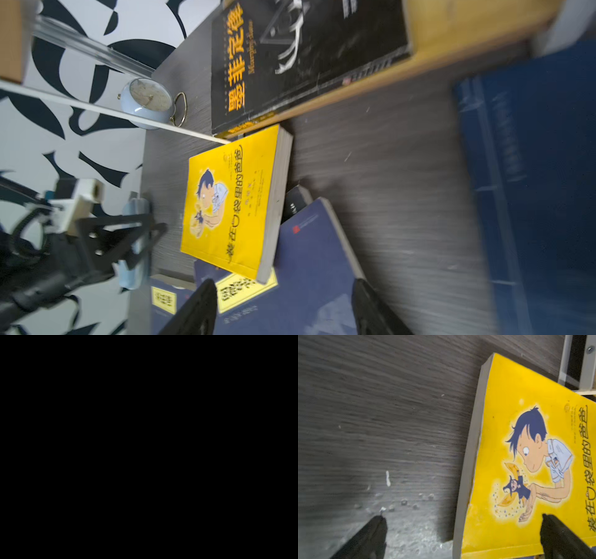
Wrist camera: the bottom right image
In the left-right direction, how far is the yellow book at pixel (535,464) from the fingers (meters)? A rough figure will do.

right 0.07 m

Distance from the jaw tips to the yellow book at pixel (535,464) along the approach axis (meters)? A rough figure will do.

0.07 m

